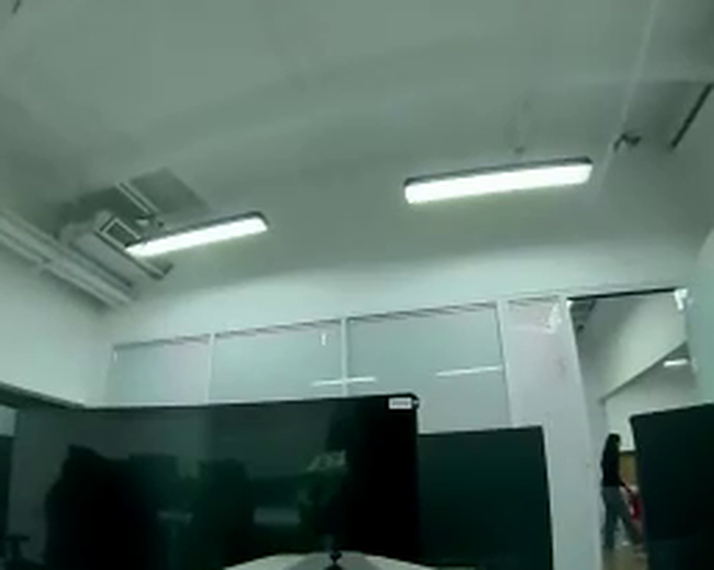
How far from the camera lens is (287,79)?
103.47 inches

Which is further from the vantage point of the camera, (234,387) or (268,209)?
(268,209)

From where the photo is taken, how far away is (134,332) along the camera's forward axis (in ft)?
11.94

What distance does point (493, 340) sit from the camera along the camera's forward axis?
2839mm

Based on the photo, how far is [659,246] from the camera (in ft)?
9.18

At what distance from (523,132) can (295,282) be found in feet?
6.82

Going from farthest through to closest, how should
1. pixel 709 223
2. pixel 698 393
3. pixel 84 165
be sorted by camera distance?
pixel 84 165, pixel 709 223, pixel 698 393

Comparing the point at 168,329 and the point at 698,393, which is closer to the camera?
the point at 698,393

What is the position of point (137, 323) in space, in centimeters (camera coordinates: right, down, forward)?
(-207.8, 32.4, 367.3)

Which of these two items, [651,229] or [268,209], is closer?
[651,229]

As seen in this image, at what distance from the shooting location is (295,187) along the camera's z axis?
3689mm

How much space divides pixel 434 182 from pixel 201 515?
2.38 meters

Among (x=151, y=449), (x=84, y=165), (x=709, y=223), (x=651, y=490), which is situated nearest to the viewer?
(x=151, y=449)

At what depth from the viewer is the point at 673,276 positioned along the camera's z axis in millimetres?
2674

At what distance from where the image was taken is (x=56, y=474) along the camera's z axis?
454mm

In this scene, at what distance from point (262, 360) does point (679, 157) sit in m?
3.80

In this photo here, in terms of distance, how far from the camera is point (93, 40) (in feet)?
6.96

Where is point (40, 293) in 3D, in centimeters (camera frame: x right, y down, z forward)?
(-271.7, -1.1, 309.7)

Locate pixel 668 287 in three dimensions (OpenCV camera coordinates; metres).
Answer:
(2.250, -0.047, 2.664)

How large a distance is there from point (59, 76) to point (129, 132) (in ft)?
2.11

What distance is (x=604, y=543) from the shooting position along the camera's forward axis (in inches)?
85.73

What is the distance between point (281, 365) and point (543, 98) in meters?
2.72

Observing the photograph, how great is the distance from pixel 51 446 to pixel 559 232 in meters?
3.30
